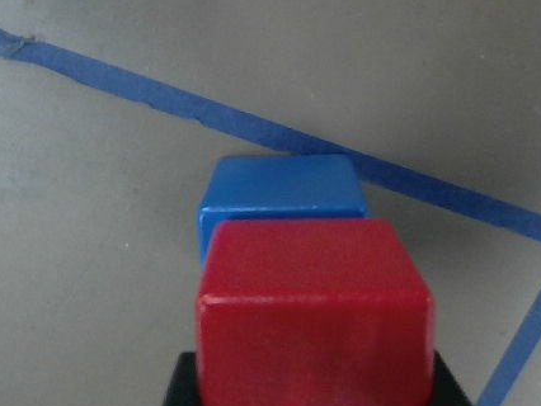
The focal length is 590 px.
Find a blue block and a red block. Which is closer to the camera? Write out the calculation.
Blue block: pixel (292, 198), depth ~ 17.2 cm
Red block: pixel (315, 308), depth ~ 12.2 cm
Comparison: 12.2 < 17.2
Closer: red block
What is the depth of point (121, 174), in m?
0.217
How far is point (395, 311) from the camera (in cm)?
12.1
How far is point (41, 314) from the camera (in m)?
0.237
